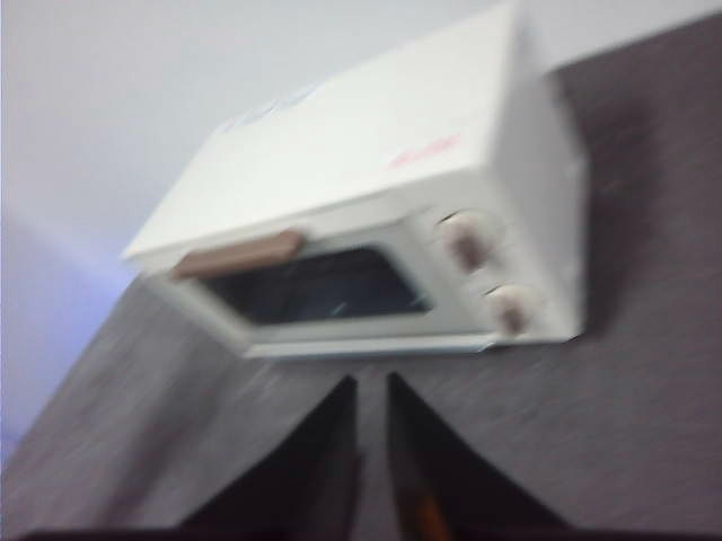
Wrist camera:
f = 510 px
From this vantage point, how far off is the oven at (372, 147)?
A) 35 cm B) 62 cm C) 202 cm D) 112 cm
A)
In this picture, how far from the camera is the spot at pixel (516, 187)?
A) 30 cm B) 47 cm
A)
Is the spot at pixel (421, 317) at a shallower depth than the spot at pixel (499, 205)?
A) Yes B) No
B)
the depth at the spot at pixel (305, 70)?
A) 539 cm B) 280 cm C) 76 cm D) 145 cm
C)
